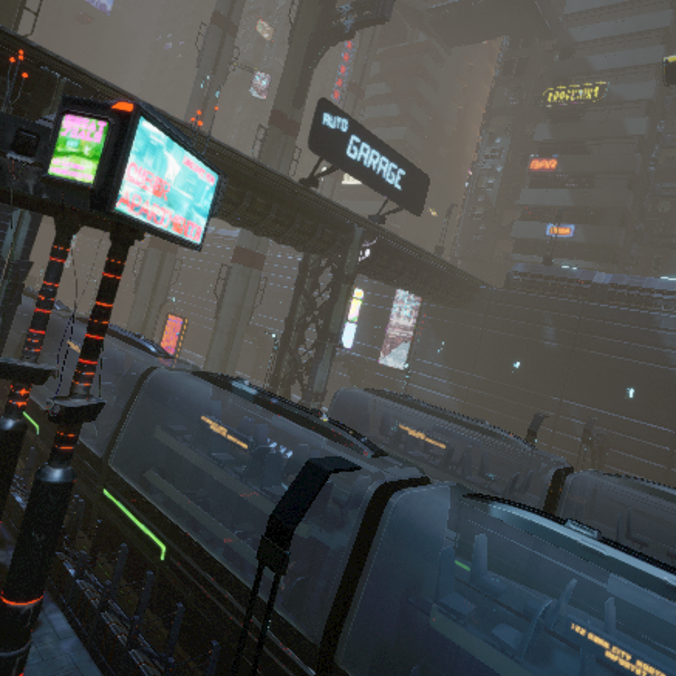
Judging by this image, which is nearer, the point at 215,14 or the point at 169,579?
the point at 169,579

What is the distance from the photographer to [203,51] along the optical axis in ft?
123

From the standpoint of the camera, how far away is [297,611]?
10.0m

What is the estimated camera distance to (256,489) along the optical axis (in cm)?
1117

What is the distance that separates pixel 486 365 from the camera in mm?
32680

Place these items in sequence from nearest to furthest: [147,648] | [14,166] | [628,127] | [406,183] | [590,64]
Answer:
1. [14,166]
2. [147,648]
3. [406,183]
4. [628,127]
5. [590,64]

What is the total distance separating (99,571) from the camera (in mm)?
14457

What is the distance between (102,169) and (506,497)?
12557 millimetres

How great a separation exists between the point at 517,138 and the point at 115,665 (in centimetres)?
4965

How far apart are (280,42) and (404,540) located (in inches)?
3228

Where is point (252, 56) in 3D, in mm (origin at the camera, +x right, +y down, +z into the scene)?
(-13510, -45412, 77383)

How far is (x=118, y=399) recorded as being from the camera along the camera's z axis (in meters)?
15.4

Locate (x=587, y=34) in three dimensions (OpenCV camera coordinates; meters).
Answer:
(21.80, -26.54, 40.13)

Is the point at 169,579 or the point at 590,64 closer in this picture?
the point at 169,579

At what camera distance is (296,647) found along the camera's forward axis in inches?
342

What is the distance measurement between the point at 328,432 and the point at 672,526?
24.0 metres

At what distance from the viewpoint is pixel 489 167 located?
1813 inches

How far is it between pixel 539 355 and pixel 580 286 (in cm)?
492

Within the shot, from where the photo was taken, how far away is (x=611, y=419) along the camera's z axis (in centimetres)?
2716

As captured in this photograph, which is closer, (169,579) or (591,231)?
(169,579)

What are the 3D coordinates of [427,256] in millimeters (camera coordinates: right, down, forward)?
(5262, -4830, 28131)

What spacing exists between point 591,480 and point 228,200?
23.7 m

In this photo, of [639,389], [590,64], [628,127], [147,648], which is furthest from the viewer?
[590,64]
